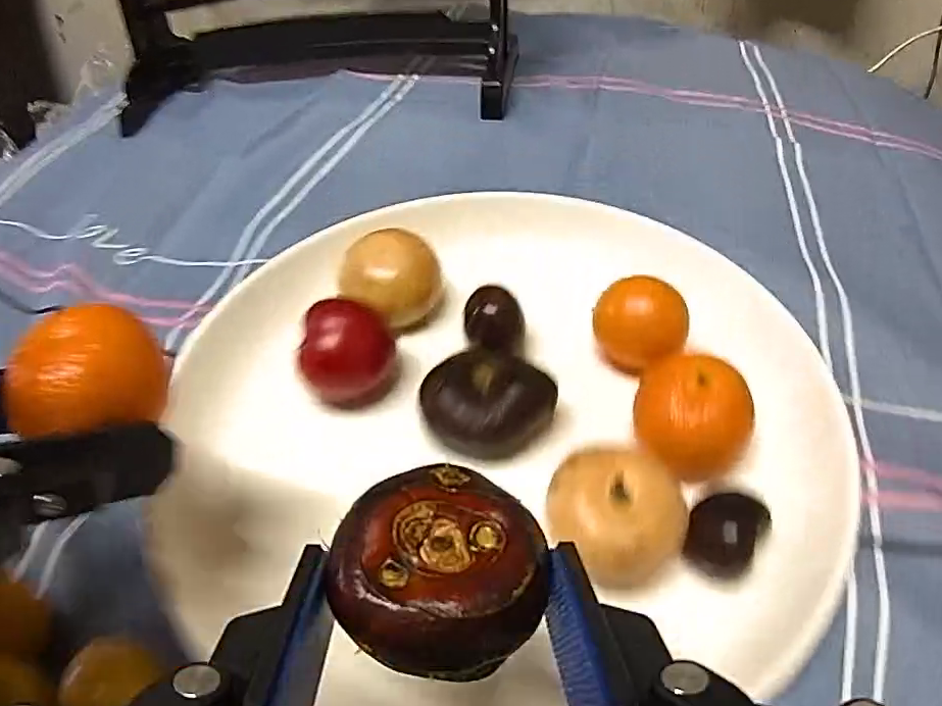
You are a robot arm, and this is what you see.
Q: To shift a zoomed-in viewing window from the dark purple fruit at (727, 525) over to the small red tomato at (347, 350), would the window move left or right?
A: left
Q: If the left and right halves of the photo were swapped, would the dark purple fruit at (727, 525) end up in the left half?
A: yes
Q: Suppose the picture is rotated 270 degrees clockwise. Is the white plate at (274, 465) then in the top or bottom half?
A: bottom
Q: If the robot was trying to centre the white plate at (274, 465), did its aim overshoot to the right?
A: yes
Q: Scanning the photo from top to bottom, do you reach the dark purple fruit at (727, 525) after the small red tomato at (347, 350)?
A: yes
